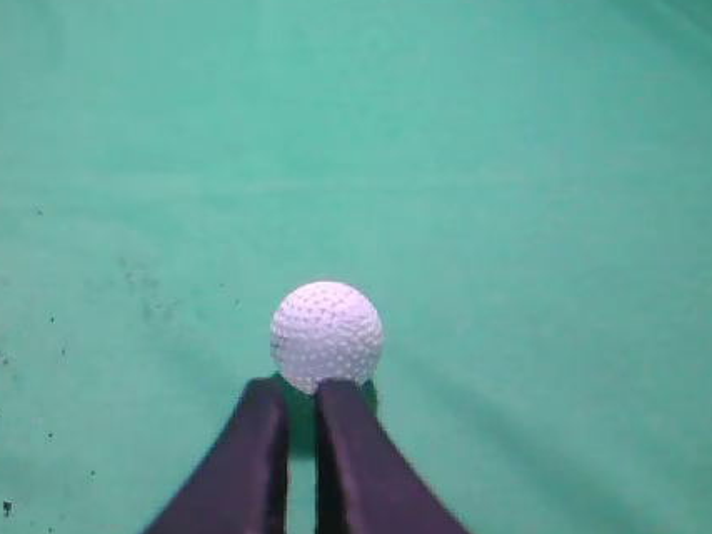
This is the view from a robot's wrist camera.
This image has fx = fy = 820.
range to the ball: 0.275 m
